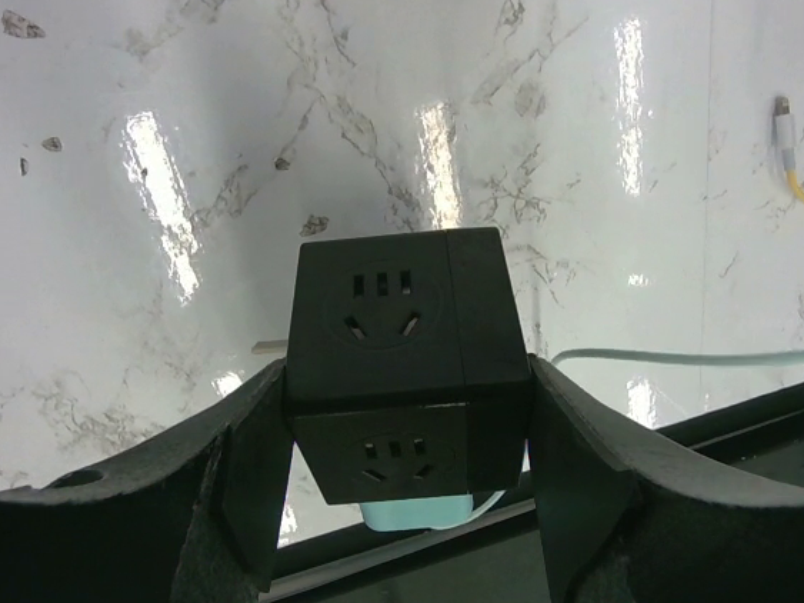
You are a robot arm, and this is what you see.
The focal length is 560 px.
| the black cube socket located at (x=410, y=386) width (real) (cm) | 6 |
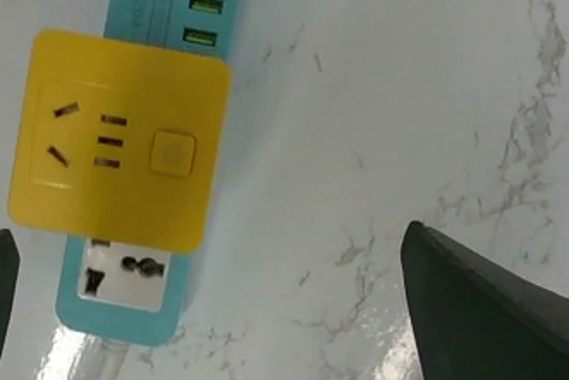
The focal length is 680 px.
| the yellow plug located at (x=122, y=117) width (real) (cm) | 6 |
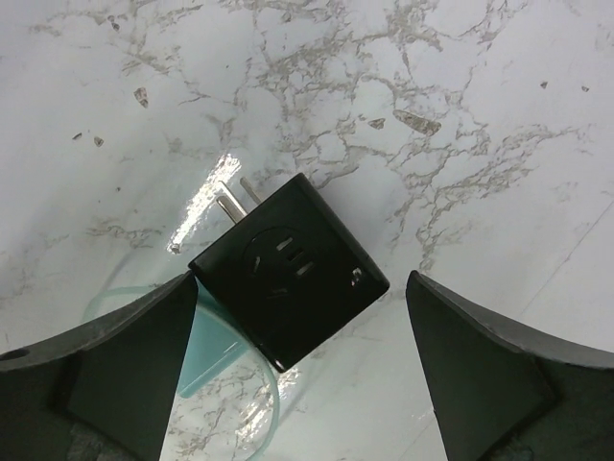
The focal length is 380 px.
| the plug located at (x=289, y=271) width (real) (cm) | 6 |
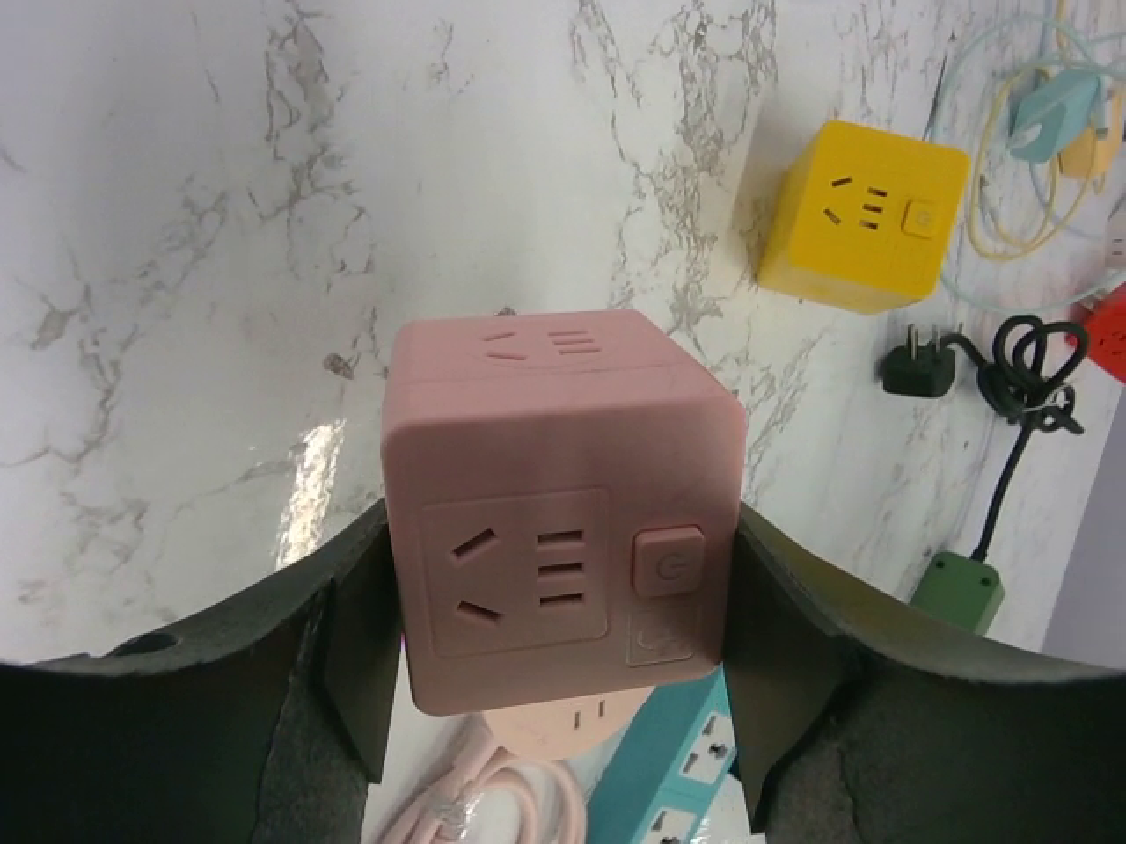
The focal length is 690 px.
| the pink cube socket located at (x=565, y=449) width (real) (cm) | 6 |
